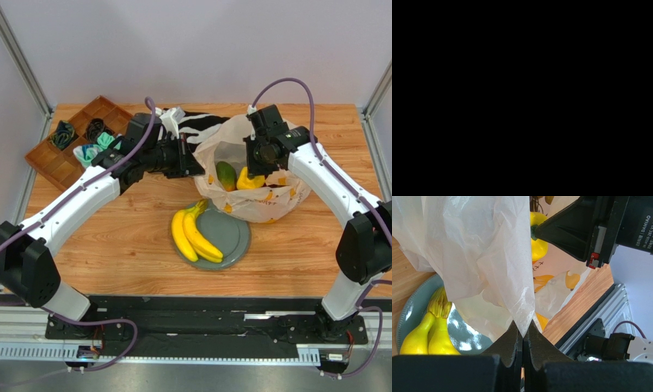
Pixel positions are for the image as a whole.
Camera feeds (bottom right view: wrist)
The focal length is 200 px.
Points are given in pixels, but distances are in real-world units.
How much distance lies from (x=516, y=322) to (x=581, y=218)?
145 mm

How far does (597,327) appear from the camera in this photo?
61.8 centimetres

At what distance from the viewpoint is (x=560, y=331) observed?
524mm

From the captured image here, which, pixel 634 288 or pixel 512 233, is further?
pixel 634 288

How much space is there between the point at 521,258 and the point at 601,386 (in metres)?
0.087

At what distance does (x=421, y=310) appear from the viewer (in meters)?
0.299

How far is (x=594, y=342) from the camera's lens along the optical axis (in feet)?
1.802

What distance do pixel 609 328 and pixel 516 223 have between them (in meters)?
0.669

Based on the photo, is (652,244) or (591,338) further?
(591,338)

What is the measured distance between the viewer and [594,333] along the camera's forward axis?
2.002ft

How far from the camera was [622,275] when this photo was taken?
735mm

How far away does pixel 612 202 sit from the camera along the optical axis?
172 mm

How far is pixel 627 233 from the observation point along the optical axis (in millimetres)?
179

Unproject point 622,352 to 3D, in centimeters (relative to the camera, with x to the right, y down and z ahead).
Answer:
(23.4, 13.7, 45.8)

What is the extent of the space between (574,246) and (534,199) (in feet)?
0.668

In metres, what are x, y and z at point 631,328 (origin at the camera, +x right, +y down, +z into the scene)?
(0.452, 0.145, 0.806)

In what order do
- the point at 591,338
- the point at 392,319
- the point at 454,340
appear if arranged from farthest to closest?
the point at 591,338, the point at 454,340, the point at 392,319
